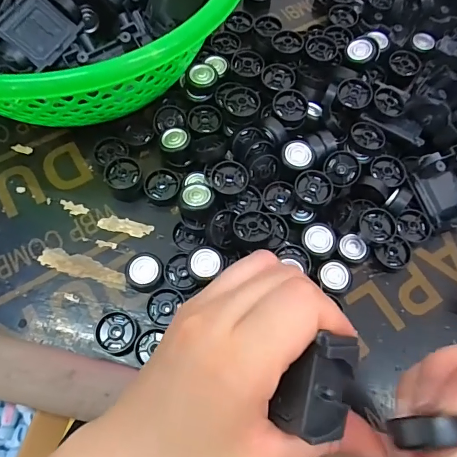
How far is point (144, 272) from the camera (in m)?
0.26
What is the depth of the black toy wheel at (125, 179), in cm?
28.2
